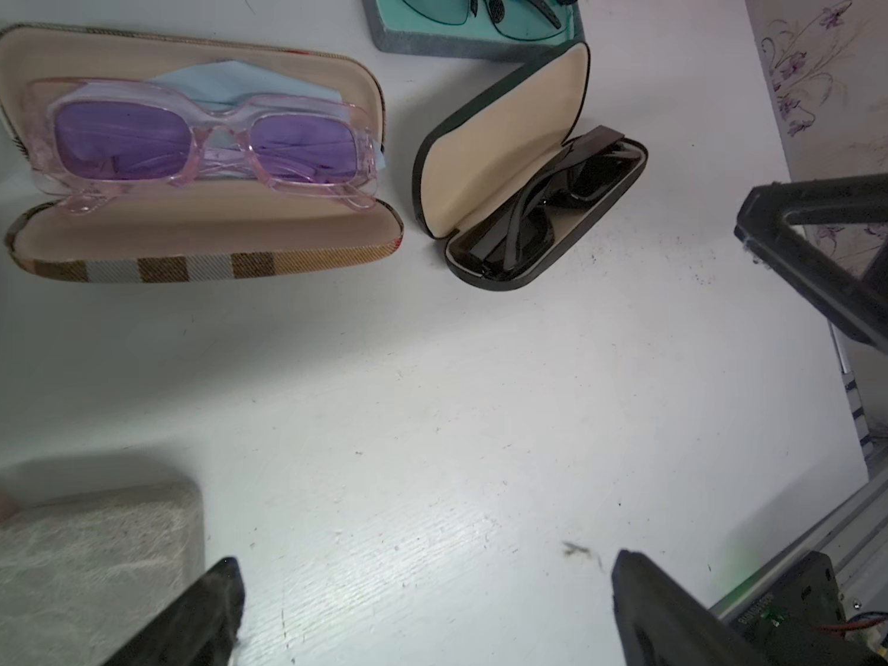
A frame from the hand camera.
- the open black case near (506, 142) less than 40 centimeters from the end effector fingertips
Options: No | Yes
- Yes
